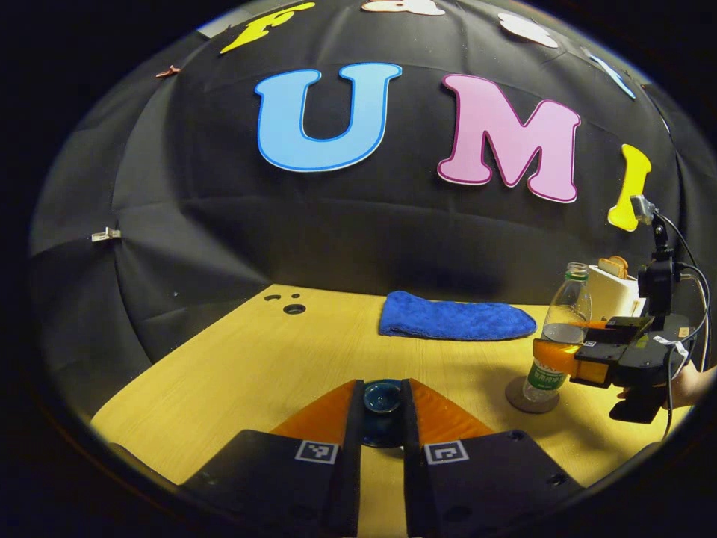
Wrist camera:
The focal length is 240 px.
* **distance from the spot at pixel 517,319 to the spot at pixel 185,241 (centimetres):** 87.0
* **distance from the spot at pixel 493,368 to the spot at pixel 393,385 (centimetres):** 30.0
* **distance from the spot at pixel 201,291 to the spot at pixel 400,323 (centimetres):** 59.1
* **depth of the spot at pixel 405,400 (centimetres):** 10.7
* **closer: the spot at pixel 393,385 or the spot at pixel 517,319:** spot at pixel 393,385
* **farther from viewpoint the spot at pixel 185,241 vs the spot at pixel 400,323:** spot at pixel 185,241
